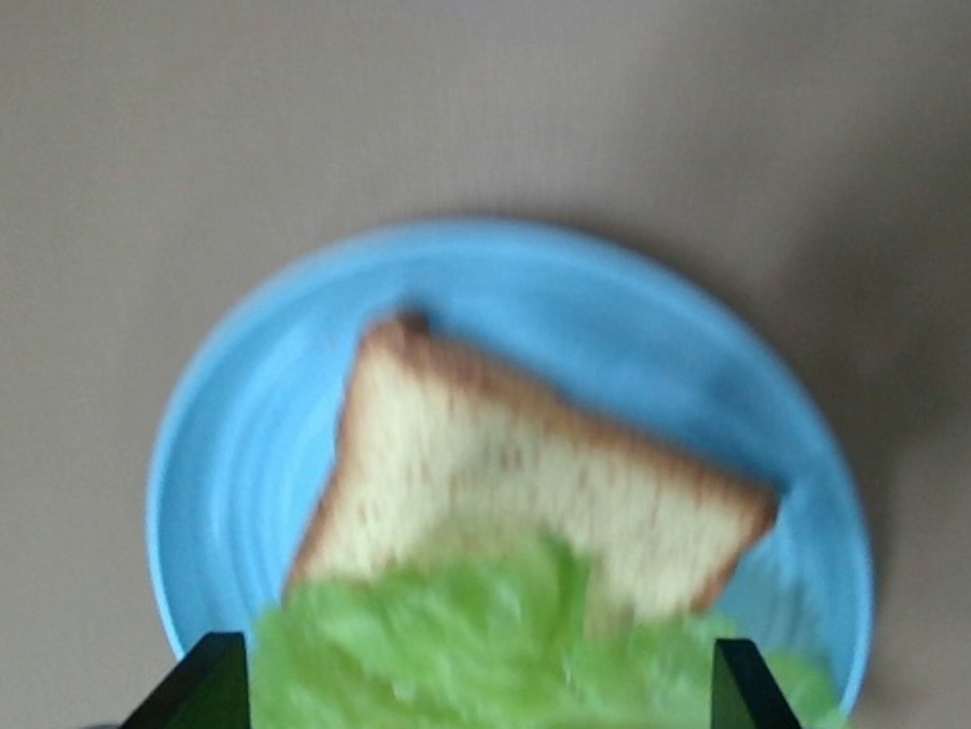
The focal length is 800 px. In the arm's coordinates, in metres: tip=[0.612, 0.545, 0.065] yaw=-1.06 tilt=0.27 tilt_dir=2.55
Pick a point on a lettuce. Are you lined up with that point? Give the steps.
Lettuce: at (442, 707)
Going straight down, the gripper lands at: (517, 597)
Error right in the picture ≈ -0.014 m
Error up in the picture ≈ -0.021 m
Picture right, in the arm's axes = (cos(yaw), sin(yaw)) = (cos(-1.06), sin(-1.06)) = (0.489, -0.872)
Picture up, in the arm's axes = (-sin(yaw), cos(yaw)) = (0.872, 0.489)
Move = error right · picture right + error up · picture up = -0.014 · (0.489, -0.872) + (-0.021) · (0.872, 0.489) = (-0.025, 0.002) m
New position = tip + move = (0.612, 0.545) + (-0.025, 0.002) = (0.587, 0.547) m
Length of the move = √((-0.025)² + 0.002²) = 0.025 m
Lined up (within 0.02 m)? 0.025 ≥ 0.02, so no
